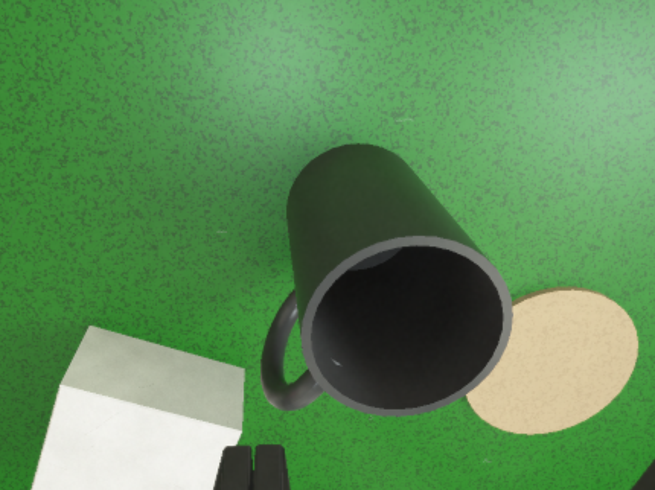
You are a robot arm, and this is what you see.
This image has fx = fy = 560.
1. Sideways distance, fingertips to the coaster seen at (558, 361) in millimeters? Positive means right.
+159
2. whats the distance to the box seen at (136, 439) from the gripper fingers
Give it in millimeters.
126
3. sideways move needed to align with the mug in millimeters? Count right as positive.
+55
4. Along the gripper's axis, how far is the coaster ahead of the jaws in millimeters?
140
